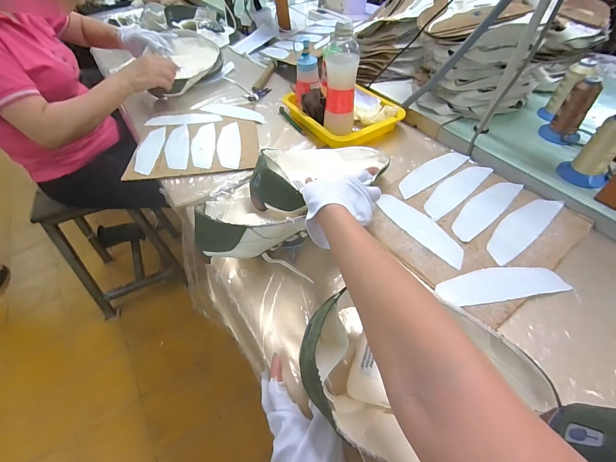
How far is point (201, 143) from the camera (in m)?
0.670
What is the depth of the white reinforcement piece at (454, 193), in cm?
55.4
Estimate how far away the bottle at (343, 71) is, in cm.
59.0
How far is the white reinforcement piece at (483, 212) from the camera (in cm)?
52.1
